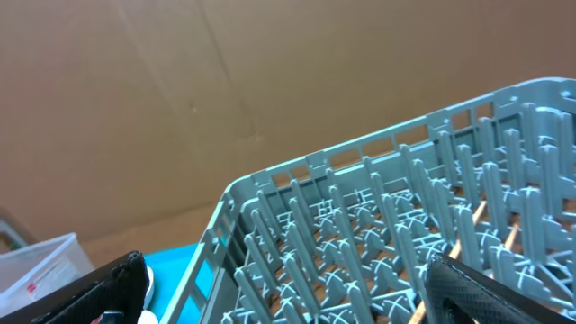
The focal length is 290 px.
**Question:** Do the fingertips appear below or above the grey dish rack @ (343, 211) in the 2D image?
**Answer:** Below

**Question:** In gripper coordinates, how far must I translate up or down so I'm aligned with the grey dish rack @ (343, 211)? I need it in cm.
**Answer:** 14.4 cm down

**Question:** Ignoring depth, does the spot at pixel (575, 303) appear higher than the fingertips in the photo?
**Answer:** No

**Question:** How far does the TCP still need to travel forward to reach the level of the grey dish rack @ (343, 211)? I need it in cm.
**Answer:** Approx. 24.2 cm

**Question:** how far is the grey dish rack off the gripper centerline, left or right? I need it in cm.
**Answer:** 7.3 cm right

